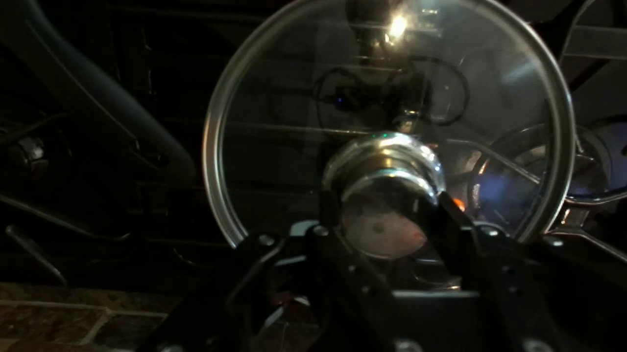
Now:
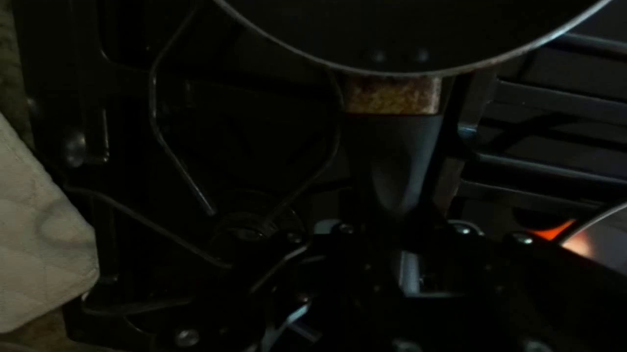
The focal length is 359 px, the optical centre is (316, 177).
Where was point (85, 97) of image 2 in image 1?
out of view
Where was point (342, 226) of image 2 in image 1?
on the gripper
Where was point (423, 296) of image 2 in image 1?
on the gripper
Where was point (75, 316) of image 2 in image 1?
out of view
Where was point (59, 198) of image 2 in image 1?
out of view
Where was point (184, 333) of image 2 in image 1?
on the gripper
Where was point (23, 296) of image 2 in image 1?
out of view
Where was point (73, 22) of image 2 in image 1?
out of view
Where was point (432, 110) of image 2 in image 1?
out of view
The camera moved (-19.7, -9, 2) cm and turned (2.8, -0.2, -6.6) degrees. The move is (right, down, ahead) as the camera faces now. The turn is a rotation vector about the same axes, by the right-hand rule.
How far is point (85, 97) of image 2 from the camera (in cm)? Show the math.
Match in image 1: out of view, so can't triangulate
Depth by eye ≈ 22.9 cm
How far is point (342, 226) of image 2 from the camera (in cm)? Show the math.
Match in image 1: it moves with the camera, so can't triangulate
Depth by eye ≈ 12.8 cm
